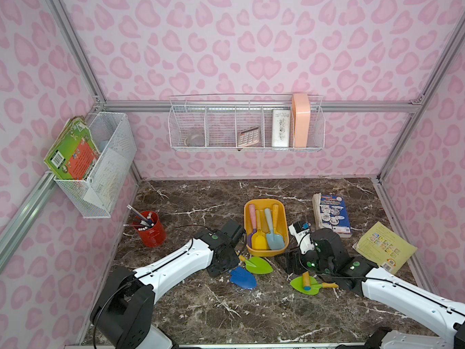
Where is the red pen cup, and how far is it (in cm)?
(147, 223), 97.1 cm
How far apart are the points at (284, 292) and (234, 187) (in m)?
0.529
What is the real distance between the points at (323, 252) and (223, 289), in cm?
41.4
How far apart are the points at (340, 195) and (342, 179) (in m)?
0.121
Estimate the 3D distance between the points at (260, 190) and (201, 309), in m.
0.575
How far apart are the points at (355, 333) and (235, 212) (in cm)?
61.8
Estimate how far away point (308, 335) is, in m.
0.798
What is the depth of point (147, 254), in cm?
98.2
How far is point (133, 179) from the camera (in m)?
1.239
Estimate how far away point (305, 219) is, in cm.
108.7
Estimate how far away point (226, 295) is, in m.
0.879
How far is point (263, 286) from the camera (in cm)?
90.0
